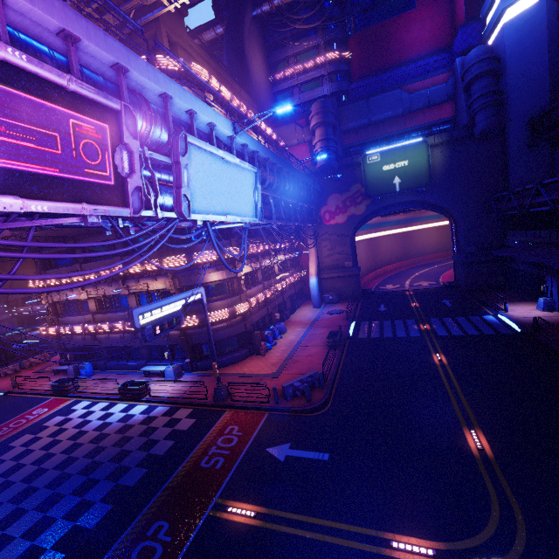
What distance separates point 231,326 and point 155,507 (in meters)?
13.2

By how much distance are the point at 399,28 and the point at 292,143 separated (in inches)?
915

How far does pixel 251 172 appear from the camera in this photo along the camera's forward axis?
51.9 feet

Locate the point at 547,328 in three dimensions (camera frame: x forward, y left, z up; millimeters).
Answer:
(20328, -19471, -3589)

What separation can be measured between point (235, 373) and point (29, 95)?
744 inches

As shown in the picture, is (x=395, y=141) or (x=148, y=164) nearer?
(x=148, y=164)

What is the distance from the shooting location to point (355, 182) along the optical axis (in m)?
36.4

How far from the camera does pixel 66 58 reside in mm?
7293

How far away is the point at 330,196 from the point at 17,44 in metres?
34.6

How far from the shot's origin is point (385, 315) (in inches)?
1177

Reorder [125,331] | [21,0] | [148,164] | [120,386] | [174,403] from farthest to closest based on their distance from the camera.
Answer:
[125,331], [120,386], [174,403], [148,164], [21,0]

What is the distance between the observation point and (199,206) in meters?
11.5

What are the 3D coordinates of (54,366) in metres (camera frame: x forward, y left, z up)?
(29.98, 24.13, -9.32)

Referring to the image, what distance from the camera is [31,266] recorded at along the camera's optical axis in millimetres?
36750

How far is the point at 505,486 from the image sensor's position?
9500 millimetres

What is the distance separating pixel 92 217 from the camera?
787 centimetres

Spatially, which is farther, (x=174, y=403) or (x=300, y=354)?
(x=300, y=354)

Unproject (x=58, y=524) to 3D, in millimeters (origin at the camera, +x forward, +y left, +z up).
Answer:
(10773, 8501, -9444)

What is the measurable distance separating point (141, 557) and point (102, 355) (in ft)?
71.1

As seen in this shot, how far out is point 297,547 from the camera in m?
8.63

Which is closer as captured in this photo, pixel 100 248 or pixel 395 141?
pixel 100 248

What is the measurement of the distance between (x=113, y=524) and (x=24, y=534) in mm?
3463

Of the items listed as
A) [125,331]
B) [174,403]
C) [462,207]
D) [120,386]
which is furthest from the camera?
[462,207]
